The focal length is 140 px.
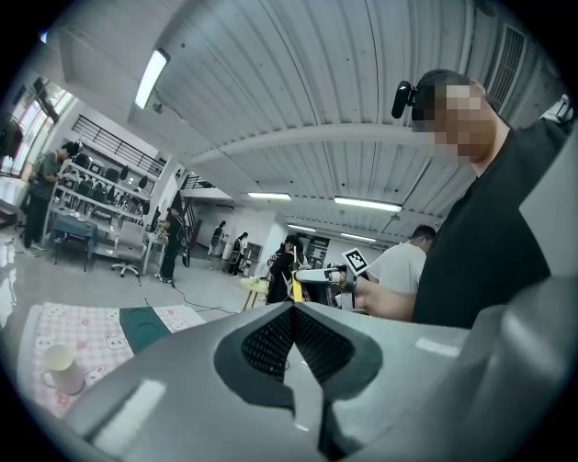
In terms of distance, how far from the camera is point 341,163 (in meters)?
2.035

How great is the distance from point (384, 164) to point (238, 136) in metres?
2.374

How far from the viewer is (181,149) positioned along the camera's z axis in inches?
104.04

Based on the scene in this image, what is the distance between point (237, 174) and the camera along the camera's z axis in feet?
10.841

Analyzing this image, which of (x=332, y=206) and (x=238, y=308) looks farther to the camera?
(x=332, y=206)

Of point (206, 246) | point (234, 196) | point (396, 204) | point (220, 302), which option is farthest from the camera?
point (206, 246)

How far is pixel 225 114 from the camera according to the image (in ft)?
5.206

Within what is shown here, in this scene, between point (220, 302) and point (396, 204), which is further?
point (220, 302)

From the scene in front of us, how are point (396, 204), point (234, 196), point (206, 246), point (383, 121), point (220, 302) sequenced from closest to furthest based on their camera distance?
point (383, 121)
point (396, 204)
point (220, 302)
point (234, 196)
point (206, 246)

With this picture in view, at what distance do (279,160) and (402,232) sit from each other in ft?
13.724

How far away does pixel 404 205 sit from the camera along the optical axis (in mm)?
2455

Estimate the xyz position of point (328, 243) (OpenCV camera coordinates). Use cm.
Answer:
(140.8, 45.8, 482.6)

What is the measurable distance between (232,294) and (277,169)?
2.860 m

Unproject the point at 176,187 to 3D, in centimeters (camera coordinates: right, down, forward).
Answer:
(-411.6, -160.5, 420.5)

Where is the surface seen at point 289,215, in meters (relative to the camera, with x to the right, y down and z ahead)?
(0.000, -0.585, 5.154)

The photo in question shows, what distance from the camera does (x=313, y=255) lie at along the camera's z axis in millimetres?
4860

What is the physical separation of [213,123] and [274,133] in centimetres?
109.0

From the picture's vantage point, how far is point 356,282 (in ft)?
1.006

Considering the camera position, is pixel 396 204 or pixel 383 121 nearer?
pixel 383 121

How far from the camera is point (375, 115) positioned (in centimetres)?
110.2

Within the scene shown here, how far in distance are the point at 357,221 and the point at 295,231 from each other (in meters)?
2.217

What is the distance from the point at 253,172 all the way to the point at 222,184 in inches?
57.80

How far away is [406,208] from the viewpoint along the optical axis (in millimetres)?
2508
